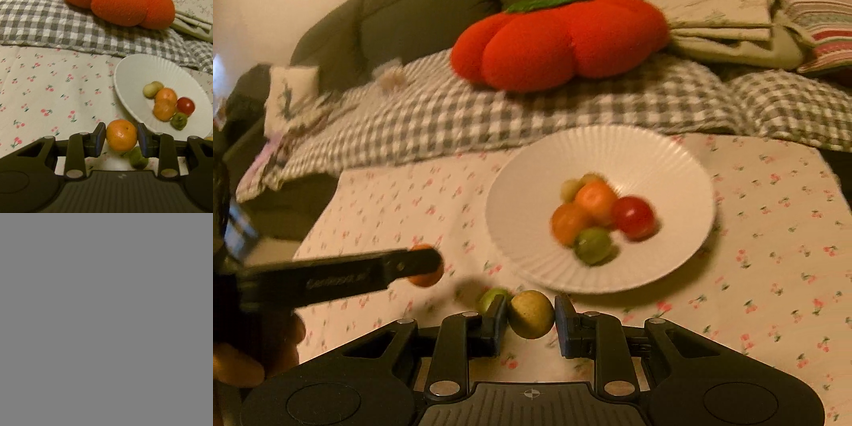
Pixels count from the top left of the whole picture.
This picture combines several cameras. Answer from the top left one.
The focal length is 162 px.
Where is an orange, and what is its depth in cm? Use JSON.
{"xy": [122, 135], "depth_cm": 14.5}
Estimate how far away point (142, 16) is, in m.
0.34
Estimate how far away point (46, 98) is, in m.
0.23
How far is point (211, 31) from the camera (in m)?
0.55
